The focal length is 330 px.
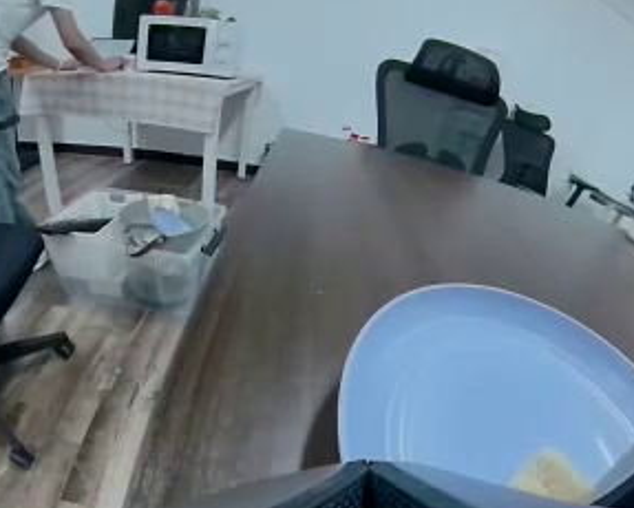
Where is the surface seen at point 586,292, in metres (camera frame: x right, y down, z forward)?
(0.352, 0.041, 0.354)

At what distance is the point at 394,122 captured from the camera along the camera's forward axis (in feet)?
3.960

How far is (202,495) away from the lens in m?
0.118

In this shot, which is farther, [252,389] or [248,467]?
[252,389]

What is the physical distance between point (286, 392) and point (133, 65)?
1840 millimetres

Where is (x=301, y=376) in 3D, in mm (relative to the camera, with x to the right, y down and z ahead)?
(-10, 69, 182)

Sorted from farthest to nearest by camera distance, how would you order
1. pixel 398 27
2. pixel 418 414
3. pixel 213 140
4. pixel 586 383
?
1. pixel 398 27
2. pixel 213 140
3. pixel 586 383
4. pixel 418 414

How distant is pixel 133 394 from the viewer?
0.961 m

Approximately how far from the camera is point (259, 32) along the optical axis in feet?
7.239

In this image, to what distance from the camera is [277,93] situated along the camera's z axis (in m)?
2.396

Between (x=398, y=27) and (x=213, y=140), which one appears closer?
(x=213, y=140)

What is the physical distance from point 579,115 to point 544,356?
315.0 centimetres

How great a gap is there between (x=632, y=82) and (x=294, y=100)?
2.935 meters

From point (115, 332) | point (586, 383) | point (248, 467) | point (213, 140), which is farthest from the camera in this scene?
point (213, 140)

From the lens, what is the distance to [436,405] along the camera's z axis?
174mm

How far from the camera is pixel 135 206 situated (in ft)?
4.145

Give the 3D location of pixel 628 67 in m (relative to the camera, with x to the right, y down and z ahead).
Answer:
(2.600, -1.762, 2.029)

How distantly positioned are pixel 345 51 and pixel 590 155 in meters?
2.275

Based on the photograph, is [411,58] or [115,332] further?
[411,58]

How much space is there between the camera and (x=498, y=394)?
0.186m

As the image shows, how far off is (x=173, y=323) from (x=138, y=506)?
125.3 centimetres

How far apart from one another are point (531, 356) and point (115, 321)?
1377 millimetres

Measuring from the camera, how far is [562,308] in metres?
0.304
